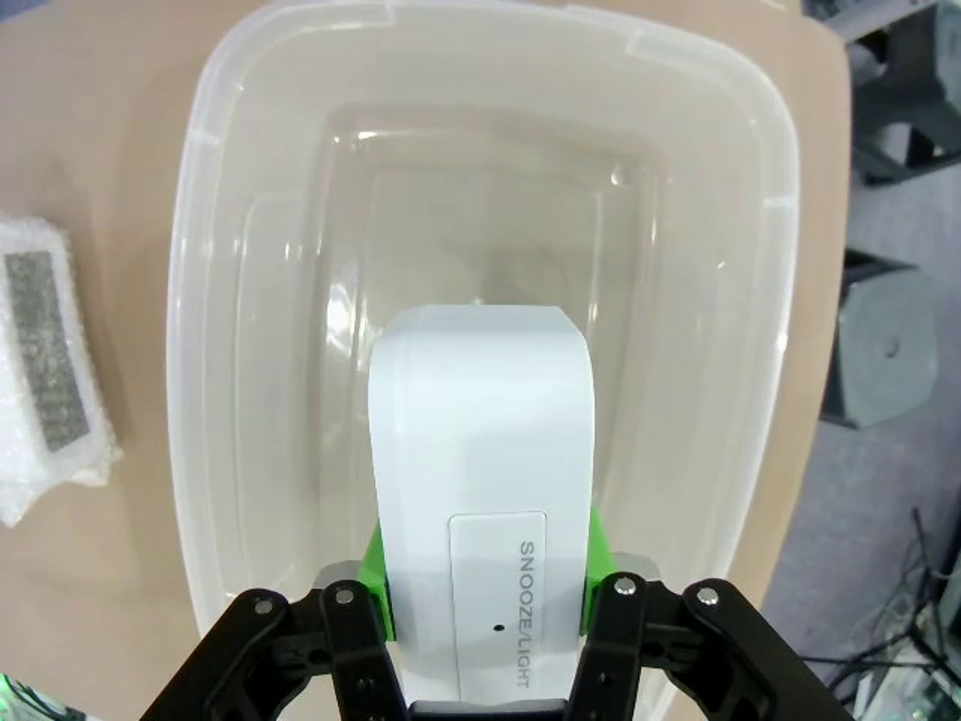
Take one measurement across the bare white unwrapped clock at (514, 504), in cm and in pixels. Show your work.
Real size ≈ 4.7 cm
Edges: (377, 504), (590, 504)
Size in pixels = 590 − 377 = 213 px
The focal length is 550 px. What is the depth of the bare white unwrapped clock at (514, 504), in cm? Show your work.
Distance from the camera = focal length × real size ÷ size in pixels = 550 × 4.7 ÷ 213 = 12.1 cm
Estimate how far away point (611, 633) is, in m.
0.10
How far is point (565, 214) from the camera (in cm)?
26.1
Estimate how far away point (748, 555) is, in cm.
31.0
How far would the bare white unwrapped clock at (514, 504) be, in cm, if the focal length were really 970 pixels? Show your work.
Distance from the camera = focal length × real size ÷ size in pixels = 970 × 4.7 ÷ 213 = 21.4 cm
